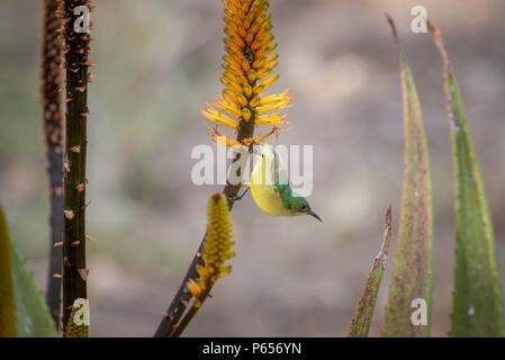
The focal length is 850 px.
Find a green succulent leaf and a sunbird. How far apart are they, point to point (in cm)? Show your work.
Green succulent leaf: pixel (412, 224), depth ≈ 76.1 cm
Sunbird: pixel (274, 188), depth ≈ 73.8 cm
Gap in the image plane ≈ 12.8 cm
Depth gap = 76.1 - 73.8 = 2.3 cm
Total distance = √(gap in the image plane² + depth gap²) = √(12.8² + 2.3²) = 13.0 cm
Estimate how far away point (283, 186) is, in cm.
75.0
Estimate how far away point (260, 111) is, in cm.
80.7
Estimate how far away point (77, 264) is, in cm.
80.1
